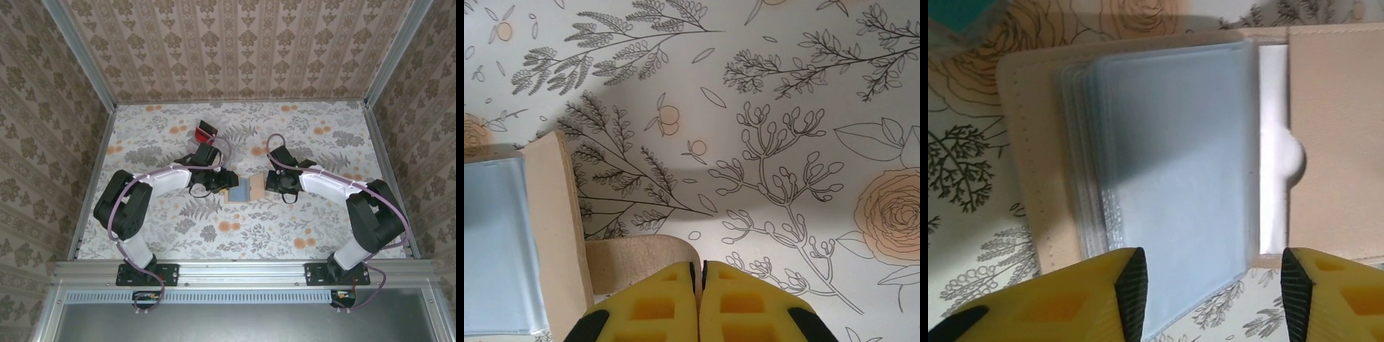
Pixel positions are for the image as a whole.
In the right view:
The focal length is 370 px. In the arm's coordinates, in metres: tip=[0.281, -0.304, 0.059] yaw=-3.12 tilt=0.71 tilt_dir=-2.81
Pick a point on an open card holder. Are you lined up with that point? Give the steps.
Open card holder: pixel (1364, 140)
Spot straight below the gripper: (1161, 225)
Error right in the image: about 0.082 m
Error up in the image: about 0.016 m
Image right, in the arm's axes = (cos(yaw), sin(yaw)) = (cos(-3.12), sin(-3.12)) = (-1.000, -0.022)
Image up, in the arm's axes = (-sin(yaw), cos(yaw)) = (0.022, -1.000)
Move = error right * image right + error up * image up = 0.082 * (-1.000, -0.022) + 0.016 * (0.022, -1.000) = (-0.082, -0.018) m
Goal = tip + move = (0.281, -0.304) + (-0.082, -0.018) = (0.199, -0.322) m
Length of the move = sqrt((-0.082)^2 + (-0.018)^2) = 0.084 m
Lined up (within 0.02 m)? 0.084 >= 0.02, so no
